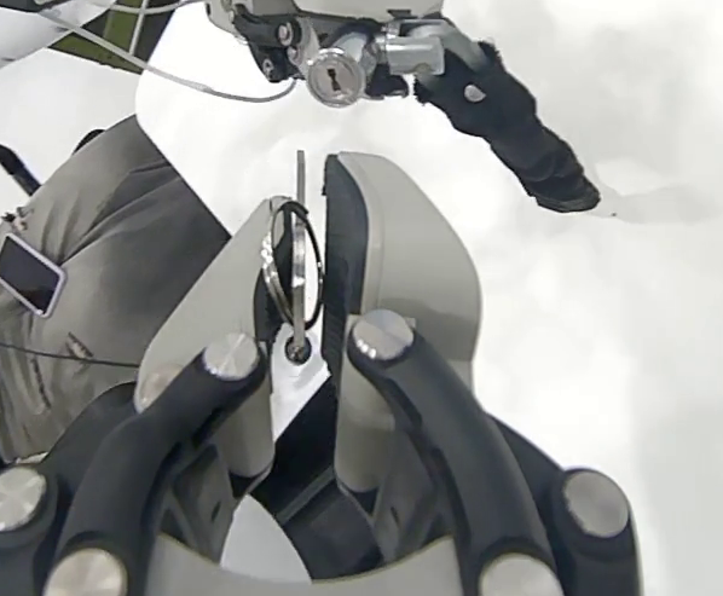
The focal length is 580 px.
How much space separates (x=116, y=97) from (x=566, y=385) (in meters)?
1.627

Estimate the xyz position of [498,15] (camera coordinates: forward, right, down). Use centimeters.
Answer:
(44.3, 11.0, -22.7)

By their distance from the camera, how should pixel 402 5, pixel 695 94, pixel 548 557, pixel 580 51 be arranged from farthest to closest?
pixel 580 51 > pixel 695 94 > pixel 402 5 > pixel 548 557

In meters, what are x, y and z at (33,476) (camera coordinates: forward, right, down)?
(0.077, -0.043, 0.024)

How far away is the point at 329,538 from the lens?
901mm

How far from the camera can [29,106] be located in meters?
1.848

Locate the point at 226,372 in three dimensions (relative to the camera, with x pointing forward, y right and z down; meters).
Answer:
(0.086, -0.020, 0.011)

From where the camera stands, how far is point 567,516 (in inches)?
2.97

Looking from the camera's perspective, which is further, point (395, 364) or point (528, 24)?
point (528, 24)

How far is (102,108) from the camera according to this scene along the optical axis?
5.466 ft

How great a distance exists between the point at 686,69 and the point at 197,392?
425 millimetres

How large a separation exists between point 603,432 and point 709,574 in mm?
106

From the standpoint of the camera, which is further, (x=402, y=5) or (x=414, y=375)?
(x=402, y=5)

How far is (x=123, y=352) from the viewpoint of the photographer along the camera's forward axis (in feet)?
2.634

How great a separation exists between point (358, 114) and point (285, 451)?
58.1 cm

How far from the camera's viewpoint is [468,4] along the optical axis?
455 millimetres

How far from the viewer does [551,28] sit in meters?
0.425

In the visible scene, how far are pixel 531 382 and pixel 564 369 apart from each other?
2.7cm

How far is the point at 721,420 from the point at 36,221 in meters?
0.861

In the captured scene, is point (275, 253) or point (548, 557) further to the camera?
point (275, 253)

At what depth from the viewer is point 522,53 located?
0.437 m

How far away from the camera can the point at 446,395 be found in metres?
0.081

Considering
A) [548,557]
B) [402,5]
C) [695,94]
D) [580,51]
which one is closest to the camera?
[548,557]
